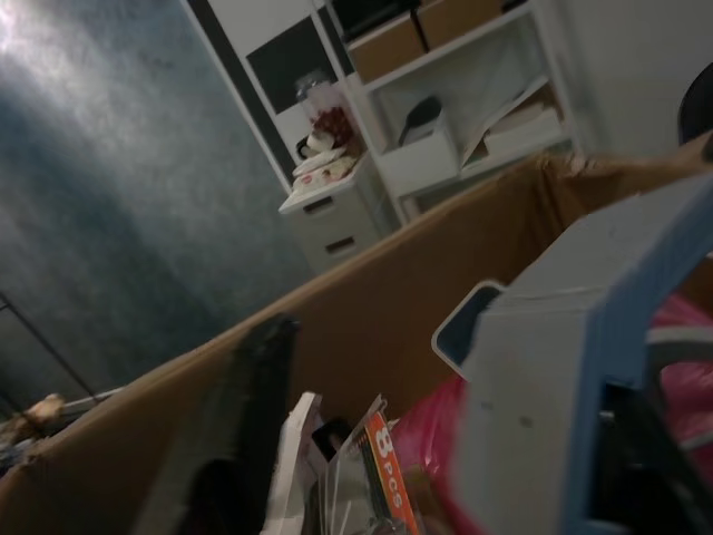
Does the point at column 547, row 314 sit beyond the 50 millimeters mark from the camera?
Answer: Yes
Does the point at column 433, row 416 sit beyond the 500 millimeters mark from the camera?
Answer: No
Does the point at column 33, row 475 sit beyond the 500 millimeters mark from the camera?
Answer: No
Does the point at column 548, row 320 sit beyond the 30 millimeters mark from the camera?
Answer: Yes
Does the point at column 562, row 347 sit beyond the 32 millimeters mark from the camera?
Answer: Yes
